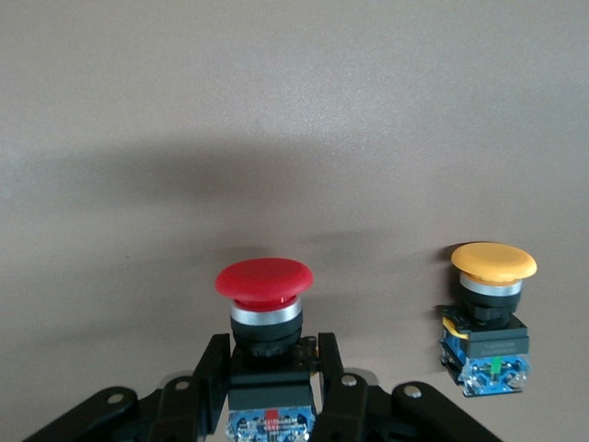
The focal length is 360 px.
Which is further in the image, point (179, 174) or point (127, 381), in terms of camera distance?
point (127, 381)

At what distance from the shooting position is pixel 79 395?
0.202m

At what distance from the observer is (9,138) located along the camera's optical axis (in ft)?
0.556

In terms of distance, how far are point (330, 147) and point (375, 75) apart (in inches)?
1.62

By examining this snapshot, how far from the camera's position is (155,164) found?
0.580 ft

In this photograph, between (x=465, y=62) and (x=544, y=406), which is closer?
(x=465, y=62)

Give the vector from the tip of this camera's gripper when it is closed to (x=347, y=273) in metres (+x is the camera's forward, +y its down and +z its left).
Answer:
(0.033, -0.031, -0.039)

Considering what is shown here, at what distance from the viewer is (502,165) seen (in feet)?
0.619

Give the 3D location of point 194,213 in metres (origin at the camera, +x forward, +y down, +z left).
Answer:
(0.184, -0.005, 0.053)

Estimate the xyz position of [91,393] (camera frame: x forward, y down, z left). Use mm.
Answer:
(202, 98, 118)

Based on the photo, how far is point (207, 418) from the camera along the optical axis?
0.122m

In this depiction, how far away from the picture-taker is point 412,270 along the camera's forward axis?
199 mm

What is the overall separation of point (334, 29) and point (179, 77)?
0.077 meters

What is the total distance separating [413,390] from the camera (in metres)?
0.107

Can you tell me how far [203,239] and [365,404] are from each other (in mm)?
116

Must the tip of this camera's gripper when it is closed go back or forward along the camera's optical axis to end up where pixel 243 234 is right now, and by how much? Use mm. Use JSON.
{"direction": "forward", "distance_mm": 24}

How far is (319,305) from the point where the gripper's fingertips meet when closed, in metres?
0.045

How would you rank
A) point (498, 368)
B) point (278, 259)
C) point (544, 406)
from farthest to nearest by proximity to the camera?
point (544, 406)
point (498, 368)
point (278, 259)

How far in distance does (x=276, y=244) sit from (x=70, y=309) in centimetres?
11.7

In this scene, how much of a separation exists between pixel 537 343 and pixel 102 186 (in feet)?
0.864

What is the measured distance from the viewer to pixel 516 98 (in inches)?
7.13

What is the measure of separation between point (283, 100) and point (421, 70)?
7.0 centimetres

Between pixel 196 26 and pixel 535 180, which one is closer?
pixel 196 26

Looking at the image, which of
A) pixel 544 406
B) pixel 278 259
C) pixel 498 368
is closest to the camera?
pixel 278 259

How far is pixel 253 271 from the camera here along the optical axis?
0.146 m

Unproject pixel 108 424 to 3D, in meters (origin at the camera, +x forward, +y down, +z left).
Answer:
(0.098, 0.056, 0.053)

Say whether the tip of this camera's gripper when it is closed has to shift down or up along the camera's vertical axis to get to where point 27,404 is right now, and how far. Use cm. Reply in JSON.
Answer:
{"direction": "down", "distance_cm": 4.4}
